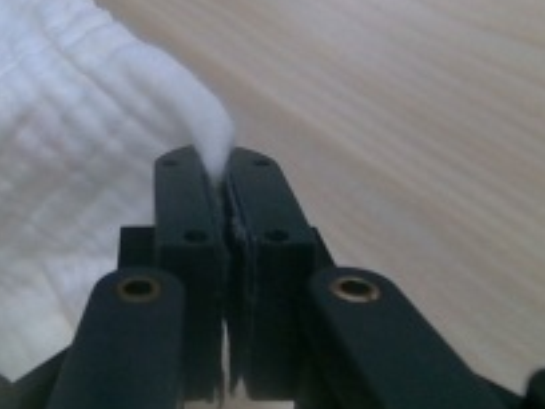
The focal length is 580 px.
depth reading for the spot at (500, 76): 8 inches.
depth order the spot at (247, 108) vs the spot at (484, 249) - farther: The spot at (247, 108).
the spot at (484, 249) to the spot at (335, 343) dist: 5 inches.
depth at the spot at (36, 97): 5 inches.
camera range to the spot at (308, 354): 3 inches.
